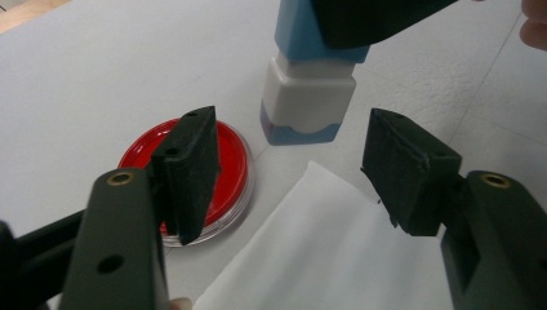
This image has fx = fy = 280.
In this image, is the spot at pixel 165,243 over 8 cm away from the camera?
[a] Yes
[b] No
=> a
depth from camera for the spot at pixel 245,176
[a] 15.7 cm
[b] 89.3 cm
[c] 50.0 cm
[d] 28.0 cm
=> a
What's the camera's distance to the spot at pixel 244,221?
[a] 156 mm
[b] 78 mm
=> a
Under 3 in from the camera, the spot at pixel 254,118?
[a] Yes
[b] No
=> b
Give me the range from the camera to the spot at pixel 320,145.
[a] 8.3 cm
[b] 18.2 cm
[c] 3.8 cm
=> b
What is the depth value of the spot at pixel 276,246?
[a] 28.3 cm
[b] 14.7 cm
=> b
